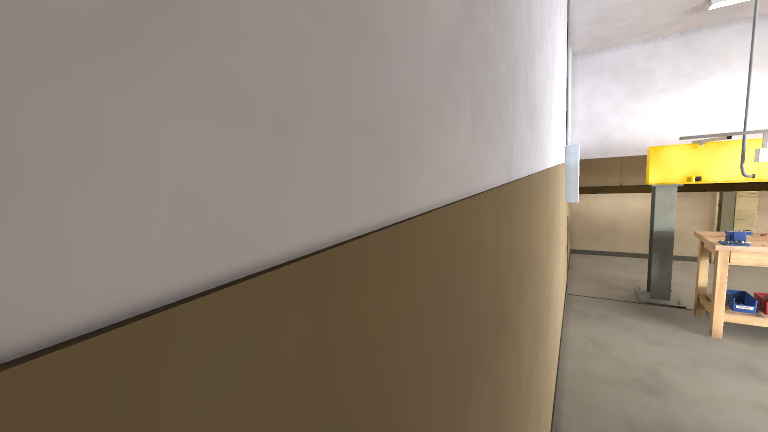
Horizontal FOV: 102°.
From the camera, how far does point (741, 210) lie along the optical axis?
4.42 meters

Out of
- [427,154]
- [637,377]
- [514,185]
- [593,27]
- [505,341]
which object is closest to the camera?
[427,154]

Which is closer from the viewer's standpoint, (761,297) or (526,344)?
(526,344)

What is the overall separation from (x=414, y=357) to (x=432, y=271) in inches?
3.32

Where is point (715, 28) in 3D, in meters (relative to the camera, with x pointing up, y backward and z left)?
(2.610, -4.374, -4.614)

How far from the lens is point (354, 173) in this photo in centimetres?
22.1

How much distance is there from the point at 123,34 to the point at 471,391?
0.52 meters

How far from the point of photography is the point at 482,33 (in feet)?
1.64

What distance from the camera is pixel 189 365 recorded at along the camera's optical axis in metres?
0.12

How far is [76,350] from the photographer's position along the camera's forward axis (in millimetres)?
95

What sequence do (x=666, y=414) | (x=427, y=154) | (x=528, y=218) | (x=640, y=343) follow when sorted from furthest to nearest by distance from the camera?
(x=640, y=343) → (x=666, y=414) → (x=528, y=218) → (x=427, y=154)

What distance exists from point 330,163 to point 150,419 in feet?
0.48

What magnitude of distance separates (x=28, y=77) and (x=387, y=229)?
0.645 feet

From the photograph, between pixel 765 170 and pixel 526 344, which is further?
pixel 765 170

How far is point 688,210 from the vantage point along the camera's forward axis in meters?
4.79

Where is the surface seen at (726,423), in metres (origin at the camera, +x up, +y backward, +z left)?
(-1.306, -1.978, -2.156)

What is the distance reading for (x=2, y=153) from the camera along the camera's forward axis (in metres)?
0.09

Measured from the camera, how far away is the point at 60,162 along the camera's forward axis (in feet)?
0.31

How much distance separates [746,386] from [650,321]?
0.98 metres

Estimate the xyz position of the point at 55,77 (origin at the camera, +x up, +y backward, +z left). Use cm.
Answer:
(4.2, -9.5, 9.9)

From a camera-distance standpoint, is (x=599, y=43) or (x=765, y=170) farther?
(x=599, y=43)

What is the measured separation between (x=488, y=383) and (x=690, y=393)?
2.80 metres

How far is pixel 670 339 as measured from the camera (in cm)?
289.8
